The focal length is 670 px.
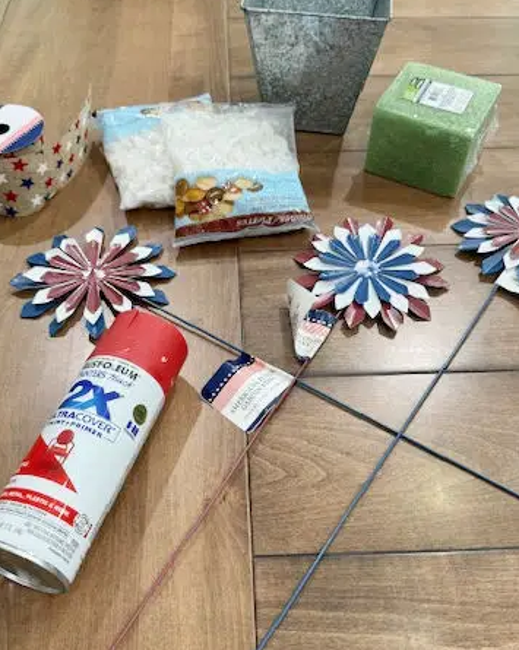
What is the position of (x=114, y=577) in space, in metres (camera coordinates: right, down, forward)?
(-0.11, 0.19, 0.49)

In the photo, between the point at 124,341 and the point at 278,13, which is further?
the point at 278,13

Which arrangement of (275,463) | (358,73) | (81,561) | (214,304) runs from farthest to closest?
(358,73) > (214,304) > (275,463) > (81,561)

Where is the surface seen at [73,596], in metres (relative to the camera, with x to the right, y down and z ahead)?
(-0.13, 0.20, 0.48)

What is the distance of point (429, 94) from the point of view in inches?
30.4

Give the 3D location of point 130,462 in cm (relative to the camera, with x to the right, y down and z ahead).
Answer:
(-10, 11, 53)

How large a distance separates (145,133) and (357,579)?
1.93ft

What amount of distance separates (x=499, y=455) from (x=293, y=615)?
22cm

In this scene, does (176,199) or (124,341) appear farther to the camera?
(176,199)

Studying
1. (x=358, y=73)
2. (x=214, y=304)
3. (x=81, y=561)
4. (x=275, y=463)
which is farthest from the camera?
(x=358, y=73)

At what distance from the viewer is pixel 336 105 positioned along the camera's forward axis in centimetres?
86

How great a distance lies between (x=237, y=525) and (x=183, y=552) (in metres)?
0.05

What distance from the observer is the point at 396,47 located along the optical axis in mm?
1031

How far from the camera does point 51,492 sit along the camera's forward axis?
18.6 inches

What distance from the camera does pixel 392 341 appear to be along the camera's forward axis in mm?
655

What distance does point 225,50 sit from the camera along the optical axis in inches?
40.9

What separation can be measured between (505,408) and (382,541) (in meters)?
0.18

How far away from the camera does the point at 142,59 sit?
39.8 inches

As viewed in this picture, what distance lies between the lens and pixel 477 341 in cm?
66

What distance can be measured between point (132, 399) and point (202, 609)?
6.5 inches

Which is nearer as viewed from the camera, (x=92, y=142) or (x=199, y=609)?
(x=199, y=609)

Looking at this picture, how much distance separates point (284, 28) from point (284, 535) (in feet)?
1.85

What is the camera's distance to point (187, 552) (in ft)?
1.66
